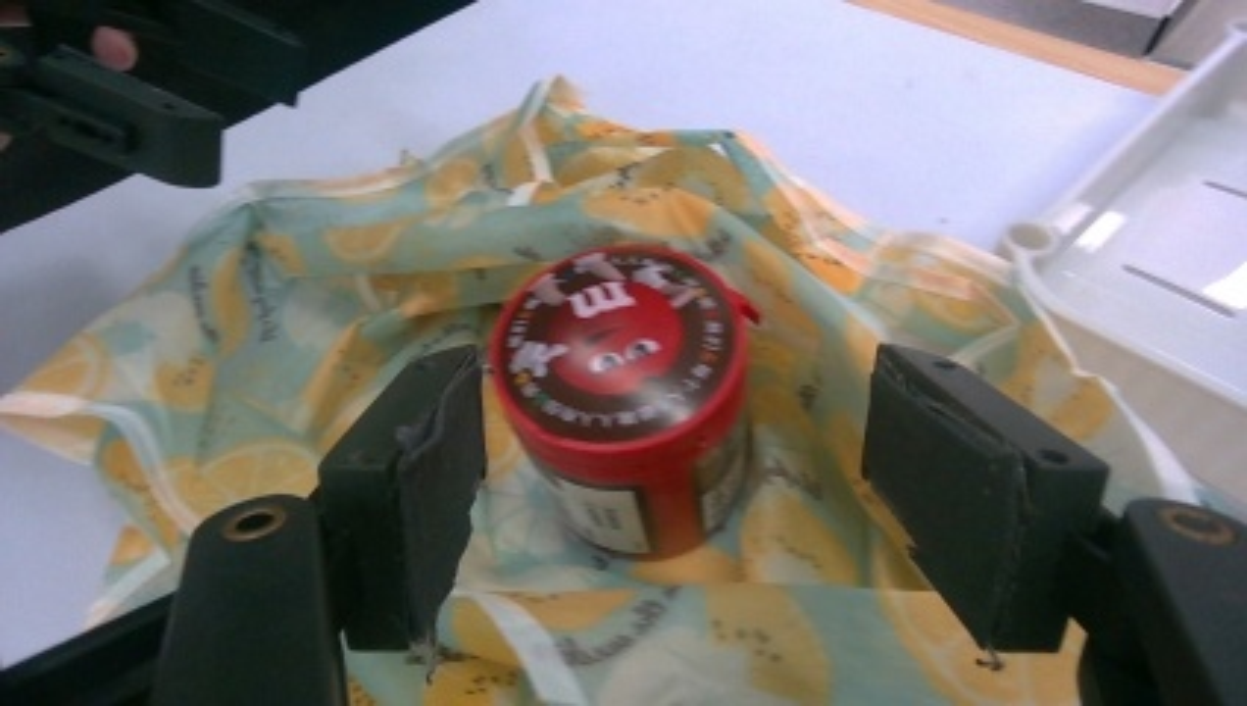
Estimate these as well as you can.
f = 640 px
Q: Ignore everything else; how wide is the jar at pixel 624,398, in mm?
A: 58 mm or so.
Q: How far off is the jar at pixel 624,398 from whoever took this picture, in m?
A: Close to 0.146 m.
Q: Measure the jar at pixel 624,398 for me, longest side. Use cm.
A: I'd put the jar at pixel 624,398 at 8.4 cm.
